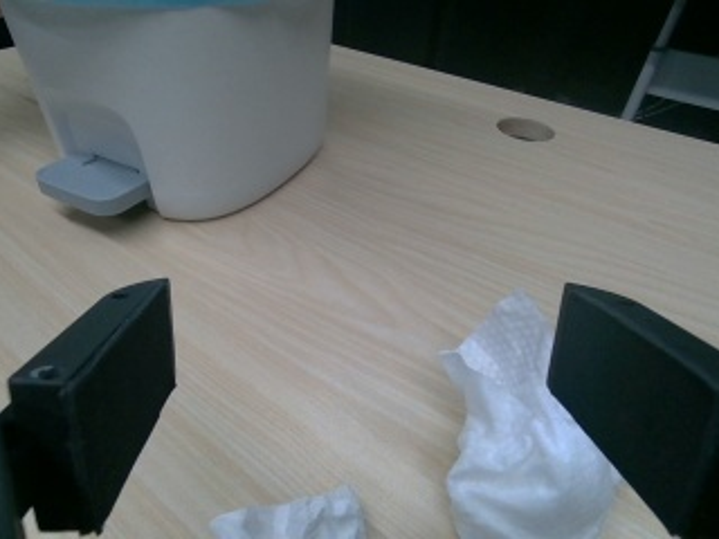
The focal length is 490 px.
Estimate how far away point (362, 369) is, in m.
0.225
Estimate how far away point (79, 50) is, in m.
0.239
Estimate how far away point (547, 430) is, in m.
0.157
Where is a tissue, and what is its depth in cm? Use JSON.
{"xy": [320, 517], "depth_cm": 15.6}
